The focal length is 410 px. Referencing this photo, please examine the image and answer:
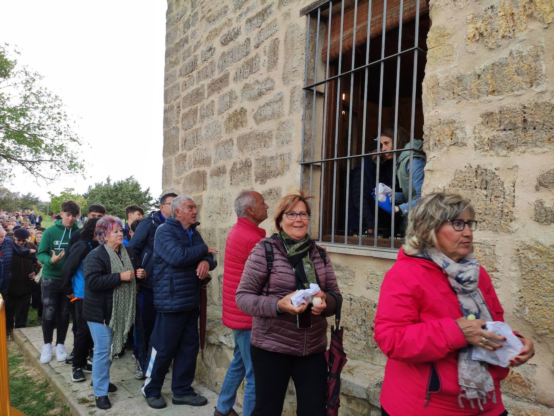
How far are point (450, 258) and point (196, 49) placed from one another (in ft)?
13.8

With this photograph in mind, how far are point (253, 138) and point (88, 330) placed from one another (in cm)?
238

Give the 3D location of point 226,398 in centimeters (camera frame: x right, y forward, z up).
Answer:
(-37, 297, -139)

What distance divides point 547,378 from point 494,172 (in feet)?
3.32

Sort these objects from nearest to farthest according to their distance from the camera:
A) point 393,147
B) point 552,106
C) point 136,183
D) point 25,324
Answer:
point 552,106, point 393,147, point 25,324, point 136,183

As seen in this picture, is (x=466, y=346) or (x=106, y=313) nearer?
(x=466, y=346)

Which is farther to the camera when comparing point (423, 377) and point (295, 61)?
point (295, 61)

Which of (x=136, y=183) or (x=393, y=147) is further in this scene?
(x=136, y=183)

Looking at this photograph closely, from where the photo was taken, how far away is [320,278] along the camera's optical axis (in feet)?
7.45

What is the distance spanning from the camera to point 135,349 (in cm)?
417

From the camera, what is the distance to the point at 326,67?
3.40 m

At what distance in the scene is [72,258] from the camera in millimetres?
3949

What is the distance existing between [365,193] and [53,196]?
28.2 m

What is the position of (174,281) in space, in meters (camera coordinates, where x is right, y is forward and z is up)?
(-0.85, 3.37, -0.61)

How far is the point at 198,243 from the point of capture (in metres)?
3.64

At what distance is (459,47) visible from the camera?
2.30 m

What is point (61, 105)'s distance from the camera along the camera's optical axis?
69.6ft

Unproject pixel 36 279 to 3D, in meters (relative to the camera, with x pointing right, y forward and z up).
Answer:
(-3.30, 5.57, -0.97)

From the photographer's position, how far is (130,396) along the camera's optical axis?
11.9 feet

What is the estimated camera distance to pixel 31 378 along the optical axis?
4297 mm

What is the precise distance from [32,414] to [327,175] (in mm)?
3186

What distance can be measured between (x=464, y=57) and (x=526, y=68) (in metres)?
0.35

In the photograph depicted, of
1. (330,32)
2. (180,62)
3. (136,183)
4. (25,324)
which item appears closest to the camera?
(330,32)
